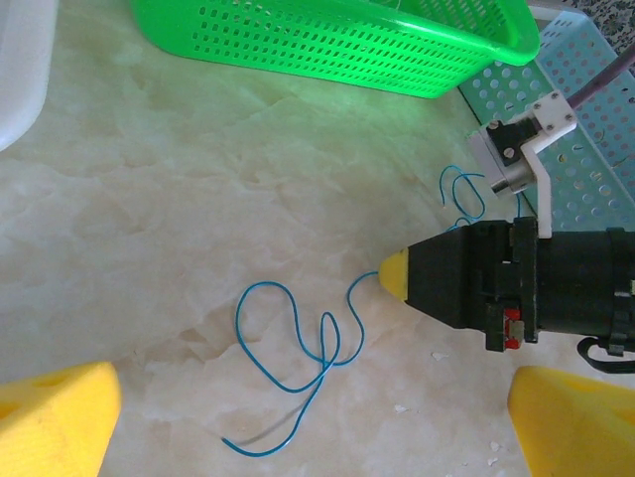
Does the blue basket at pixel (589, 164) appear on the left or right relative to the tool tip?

Pretty sure it's right.

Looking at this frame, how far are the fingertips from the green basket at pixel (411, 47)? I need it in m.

It measures 0.29 meters.

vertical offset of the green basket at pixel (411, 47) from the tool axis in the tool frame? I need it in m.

It's 0.08 meters up.

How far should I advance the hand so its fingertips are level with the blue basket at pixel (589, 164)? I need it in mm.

Around 279 millimeters forward.

